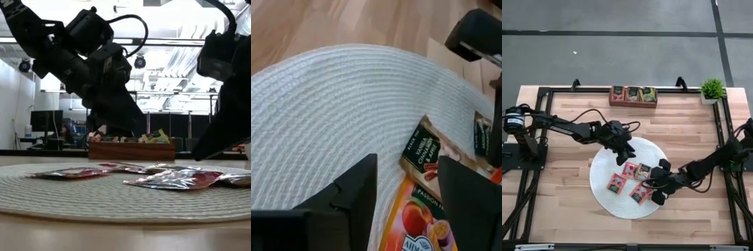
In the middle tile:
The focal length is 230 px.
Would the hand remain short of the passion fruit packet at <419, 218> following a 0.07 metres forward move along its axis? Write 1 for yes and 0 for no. 0
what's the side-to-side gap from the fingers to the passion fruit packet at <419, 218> About 11 millimetres to the right.
